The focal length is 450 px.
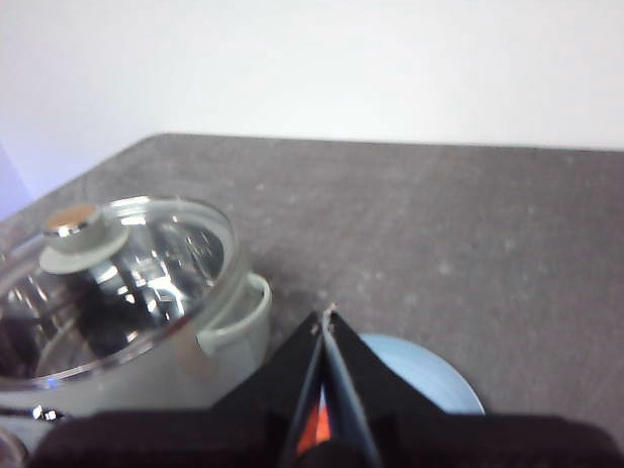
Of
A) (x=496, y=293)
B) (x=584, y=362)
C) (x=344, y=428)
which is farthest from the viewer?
(x=496, y=293)

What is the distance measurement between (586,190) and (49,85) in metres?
1.223

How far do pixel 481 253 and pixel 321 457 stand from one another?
48.7cm

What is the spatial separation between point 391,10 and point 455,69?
13.5 centimetres

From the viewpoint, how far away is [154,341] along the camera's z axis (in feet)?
1.027

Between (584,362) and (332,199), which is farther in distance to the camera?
(332,199)

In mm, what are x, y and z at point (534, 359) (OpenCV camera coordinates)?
(199, 112, 404)

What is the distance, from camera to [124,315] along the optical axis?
47.8 cm

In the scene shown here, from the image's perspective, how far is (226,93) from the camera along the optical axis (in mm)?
947

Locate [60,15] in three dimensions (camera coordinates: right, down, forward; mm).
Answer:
(-555, -482, 1022)

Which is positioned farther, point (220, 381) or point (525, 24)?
point (525, 24)

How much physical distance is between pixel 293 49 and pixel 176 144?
352mm

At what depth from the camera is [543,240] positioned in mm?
530

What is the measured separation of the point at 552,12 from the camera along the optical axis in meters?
0.617

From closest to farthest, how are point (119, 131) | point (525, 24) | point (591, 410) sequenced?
point (591, 410)
point (525, 24)
point (119, 131)

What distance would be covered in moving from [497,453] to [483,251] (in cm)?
51.5

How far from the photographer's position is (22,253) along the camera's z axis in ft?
1.384

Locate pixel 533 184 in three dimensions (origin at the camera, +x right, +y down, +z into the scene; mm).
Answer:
(309, -69, 631)

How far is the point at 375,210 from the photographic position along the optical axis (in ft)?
2.120

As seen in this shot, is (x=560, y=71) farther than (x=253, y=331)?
Yes

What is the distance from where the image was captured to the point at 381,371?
94mm

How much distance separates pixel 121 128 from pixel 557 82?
96.4 cm

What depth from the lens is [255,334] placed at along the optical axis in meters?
0.375
